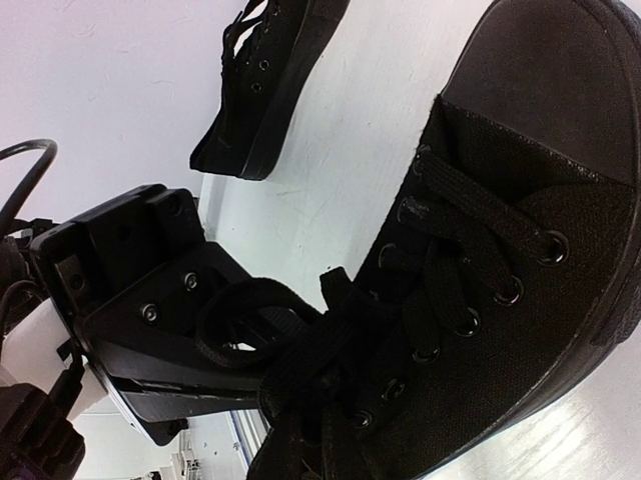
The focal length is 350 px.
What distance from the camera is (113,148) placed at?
542 millimetres

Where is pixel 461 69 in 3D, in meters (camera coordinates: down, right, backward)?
(-0.050, 0.043, -0.086)

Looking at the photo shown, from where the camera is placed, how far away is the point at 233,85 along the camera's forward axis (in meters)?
0.253

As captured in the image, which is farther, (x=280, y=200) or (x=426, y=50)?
(x=280, y=200)

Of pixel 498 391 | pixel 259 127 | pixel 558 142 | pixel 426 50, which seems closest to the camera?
pixel 558 142

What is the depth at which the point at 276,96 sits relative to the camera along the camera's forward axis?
26.1cm

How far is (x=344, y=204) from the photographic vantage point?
216mm

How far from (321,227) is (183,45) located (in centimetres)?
45.4

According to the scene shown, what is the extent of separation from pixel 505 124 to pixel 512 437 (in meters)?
0.115

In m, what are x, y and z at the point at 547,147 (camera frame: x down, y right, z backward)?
(-0.021, 0.053, -0.064)

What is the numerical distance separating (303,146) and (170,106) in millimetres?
397

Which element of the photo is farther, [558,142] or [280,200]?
[280,200]

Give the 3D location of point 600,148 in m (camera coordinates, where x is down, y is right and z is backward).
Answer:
(-0.020, 0.062, -0.055)

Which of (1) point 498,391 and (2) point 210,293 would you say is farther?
(2) point 210,293

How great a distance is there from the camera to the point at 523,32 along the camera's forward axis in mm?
65

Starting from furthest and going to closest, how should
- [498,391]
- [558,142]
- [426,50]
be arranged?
[426,50] > [498,391] > [558,142]

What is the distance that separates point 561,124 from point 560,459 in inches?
4.45

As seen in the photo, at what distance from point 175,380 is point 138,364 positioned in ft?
0.044

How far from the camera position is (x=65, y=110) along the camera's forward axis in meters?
0.463

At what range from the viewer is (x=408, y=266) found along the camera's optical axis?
0.097 metres

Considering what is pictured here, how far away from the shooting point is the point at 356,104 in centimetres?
20.7

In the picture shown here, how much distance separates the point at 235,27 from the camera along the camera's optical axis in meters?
0.251

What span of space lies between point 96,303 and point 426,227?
11.6 cm
